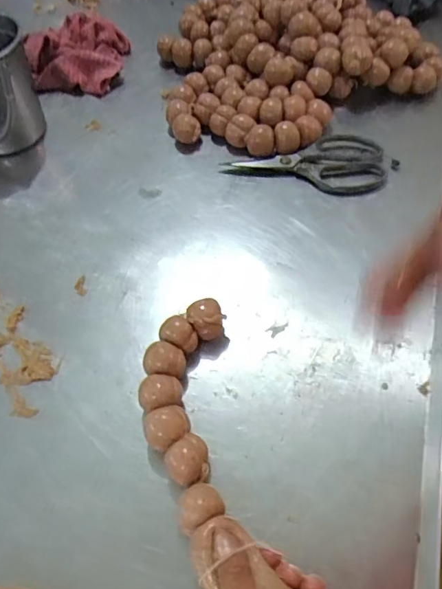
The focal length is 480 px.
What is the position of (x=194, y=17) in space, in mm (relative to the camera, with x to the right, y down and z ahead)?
(-40, -429, 736)

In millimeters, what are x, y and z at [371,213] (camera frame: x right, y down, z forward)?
(177, -96, 561)

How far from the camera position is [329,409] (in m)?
0.441

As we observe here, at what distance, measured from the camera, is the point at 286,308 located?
1.635ft

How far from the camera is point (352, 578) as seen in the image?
37.2 centimetres

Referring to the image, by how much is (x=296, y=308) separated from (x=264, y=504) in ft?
0.627

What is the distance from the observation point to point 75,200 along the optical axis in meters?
0.596

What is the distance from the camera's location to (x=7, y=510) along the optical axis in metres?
0.414

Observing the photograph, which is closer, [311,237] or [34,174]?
[311,237]

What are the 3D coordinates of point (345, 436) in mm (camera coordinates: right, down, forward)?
(111, 126, 428)

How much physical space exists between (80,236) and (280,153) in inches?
10.69

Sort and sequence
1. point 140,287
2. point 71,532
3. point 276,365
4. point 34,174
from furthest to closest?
point 34,174 → point 140,287 → point 276,365 → point 71,532

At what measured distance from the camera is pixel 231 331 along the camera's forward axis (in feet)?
1.595

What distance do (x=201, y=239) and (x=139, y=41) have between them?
519 millimetres

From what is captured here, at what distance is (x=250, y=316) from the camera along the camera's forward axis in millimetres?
495

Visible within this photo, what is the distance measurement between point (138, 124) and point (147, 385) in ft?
1.309

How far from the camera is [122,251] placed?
0.550 metres

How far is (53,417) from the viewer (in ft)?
1.480

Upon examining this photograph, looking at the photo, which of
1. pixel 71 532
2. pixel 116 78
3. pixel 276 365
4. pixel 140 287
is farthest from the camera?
pixel 116 78

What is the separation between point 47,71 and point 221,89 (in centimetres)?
25.3

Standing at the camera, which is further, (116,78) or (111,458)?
(116,78)

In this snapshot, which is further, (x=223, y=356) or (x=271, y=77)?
(x=271, y=77)

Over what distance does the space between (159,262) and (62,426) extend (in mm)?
198
